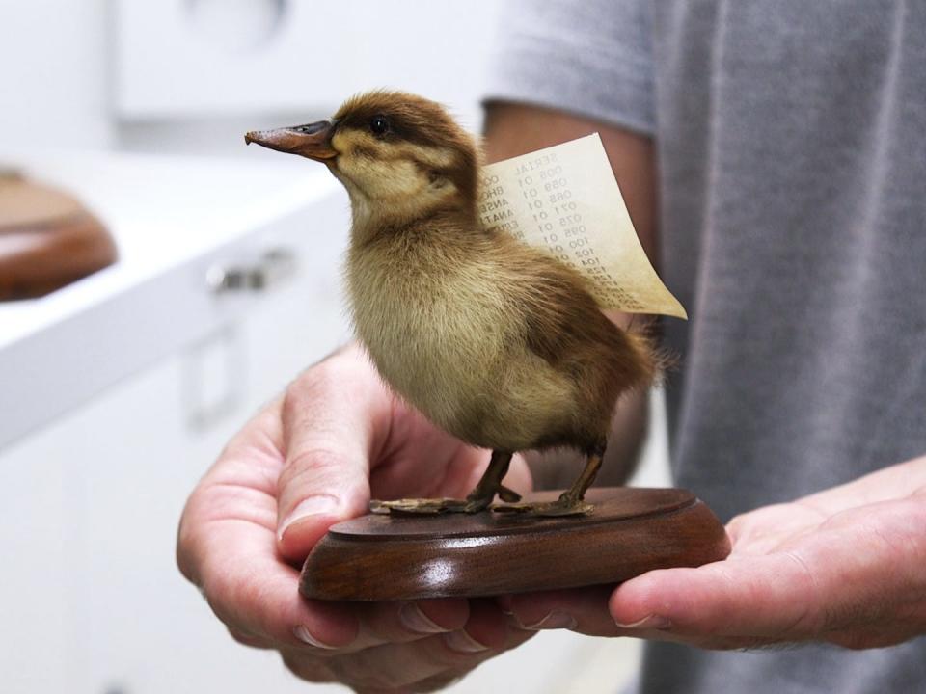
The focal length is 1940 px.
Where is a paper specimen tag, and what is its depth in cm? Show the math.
Position in the image: (576, 222)
Edge pixels: (504, 160), (686, 316)
Size in the image = √((686 - 504)² + (316 - 160)²) = 240 px
True size ≈ 7.0 cm
Distance from the camera = focal length · true size / size in the image = 1940 · 7.0 / 240 = 56.6 cm
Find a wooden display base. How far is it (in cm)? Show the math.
Position in the image: (514, 547)
Edge pixels: (303, 571), (722, 527)
Size in the image = √((722 - 303)² + (571 - 527)²) = 421 px
True size ≈ 12.1 cm
Distance from the camera = focal length · true size / size in the image = 1940 · 12.1 / 421 = 55.8 cm
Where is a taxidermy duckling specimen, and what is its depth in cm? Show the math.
Position in the image: (465, 297)
Edge pixels: (340, 109), (589, 508)
Size in the image = √((589 - 340)² + (508 - 109)²) = 470 px
True size ≈ 13.9 cm
Distance from the camera = focal length · true size / size in the image = 1940 · 13.9 / 470 = 57.4 cm
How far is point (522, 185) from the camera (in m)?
0.567
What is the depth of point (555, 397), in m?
0.572
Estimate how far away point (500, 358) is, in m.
0.568
